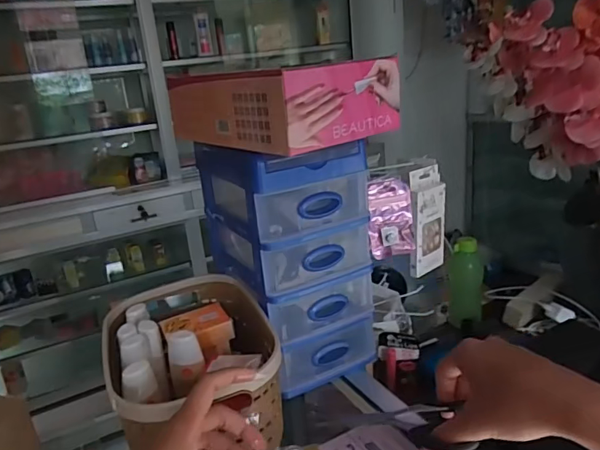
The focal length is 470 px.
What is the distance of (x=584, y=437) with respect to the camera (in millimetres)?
277

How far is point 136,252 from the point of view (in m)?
1.783

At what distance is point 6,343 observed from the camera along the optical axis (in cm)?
166.1

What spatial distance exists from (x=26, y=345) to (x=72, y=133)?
2.623ft

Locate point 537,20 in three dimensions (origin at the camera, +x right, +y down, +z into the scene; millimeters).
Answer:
(412, -356, 841)

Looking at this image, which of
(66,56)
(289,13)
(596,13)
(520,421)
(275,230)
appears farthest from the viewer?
(289,13)

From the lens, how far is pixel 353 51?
2.153 metres

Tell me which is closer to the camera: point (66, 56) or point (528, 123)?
point (528, 123)

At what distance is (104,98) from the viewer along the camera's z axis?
5.680 ft

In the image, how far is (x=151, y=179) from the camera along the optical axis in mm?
1855

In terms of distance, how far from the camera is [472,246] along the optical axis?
3.302ft

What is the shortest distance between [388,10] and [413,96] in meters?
0.578

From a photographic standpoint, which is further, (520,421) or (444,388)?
(444,388)

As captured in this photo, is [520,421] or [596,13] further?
[596,13]

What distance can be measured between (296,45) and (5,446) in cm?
204.7

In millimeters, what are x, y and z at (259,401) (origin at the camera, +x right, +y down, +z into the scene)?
(-36, 153, 405)

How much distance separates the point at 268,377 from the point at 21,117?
1675 millimetres

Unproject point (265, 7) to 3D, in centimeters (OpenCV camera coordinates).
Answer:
(-15.0, -94.3, 202.6)

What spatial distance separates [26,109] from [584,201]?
1679 mm

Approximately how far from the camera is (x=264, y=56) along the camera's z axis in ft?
6.906

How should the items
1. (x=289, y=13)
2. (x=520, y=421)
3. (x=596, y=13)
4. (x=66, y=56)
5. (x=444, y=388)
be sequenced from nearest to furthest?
(x=520, y=421) → (x=444, y=388) → (x=596, y=13) → (x=66, y=56) → (x=289, y=13)

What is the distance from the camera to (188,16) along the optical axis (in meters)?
1.777

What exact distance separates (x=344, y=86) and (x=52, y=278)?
1552mm
